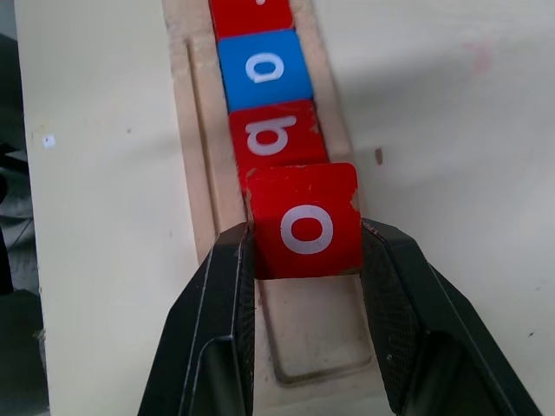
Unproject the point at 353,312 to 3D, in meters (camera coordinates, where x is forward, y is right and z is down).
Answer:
(0.117, 0.027, 0.036)

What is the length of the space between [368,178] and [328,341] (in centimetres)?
6.2

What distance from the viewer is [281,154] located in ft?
0.401

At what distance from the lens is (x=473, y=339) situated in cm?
5.8

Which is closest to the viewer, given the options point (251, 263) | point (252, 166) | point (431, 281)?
point (431, 281)

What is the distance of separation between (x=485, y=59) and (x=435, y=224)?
0.266 feet

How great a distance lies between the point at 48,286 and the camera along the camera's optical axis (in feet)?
0.403

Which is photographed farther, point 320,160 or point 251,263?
point 320,160

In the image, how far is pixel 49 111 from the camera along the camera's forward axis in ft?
0.456

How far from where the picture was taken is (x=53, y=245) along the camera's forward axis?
12.6cm

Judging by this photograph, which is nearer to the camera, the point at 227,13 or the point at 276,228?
the point at 276,228

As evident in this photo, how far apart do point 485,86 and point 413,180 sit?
0.188ft

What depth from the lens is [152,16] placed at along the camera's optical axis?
14.8 cm

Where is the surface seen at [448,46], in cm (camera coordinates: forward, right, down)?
(15.0, 7.7, -7.1)

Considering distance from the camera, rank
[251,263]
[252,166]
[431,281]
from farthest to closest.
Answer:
[252,166] → [251,263] → [431,281]

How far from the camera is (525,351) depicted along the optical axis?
0.389 ft

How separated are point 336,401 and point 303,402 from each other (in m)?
0.011

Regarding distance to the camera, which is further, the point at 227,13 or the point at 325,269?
the point at 227,13

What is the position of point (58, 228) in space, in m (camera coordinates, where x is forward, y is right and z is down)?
(0.128, -0.081, 0.008)

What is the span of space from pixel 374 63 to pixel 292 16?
39 millimetres

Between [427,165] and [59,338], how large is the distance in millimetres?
151

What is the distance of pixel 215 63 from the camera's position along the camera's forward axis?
0.137 m

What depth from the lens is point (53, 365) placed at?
11.7cm
